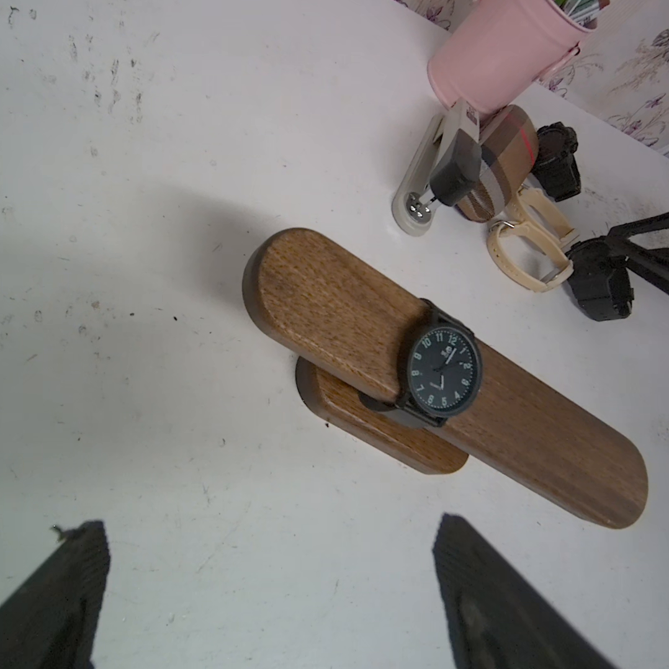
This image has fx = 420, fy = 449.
whats the distance gripper tips -> the watch at x=440, y=359
Measure in centimeters. Roughly is fine.
13 centimetres

